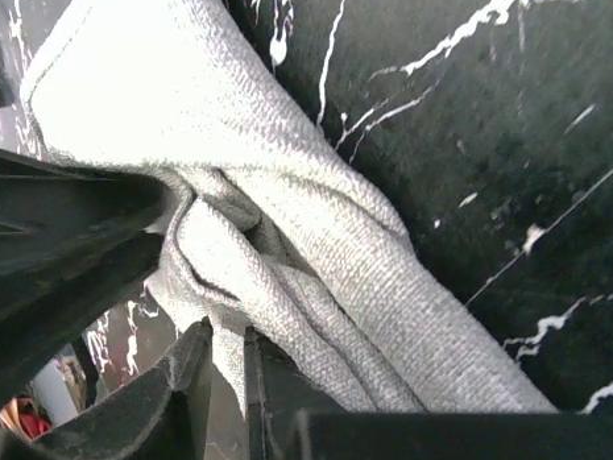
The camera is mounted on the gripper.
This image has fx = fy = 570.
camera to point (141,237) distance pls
Roughly 15.4 cm
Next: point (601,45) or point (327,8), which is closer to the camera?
Point (601,45)
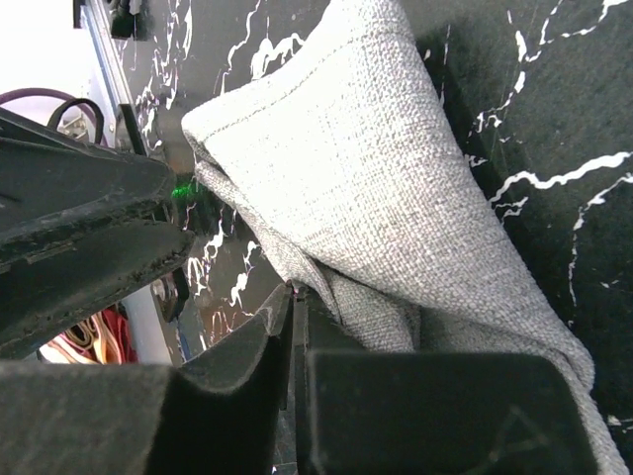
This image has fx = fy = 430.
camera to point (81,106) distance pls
Roughly 38.7 cm
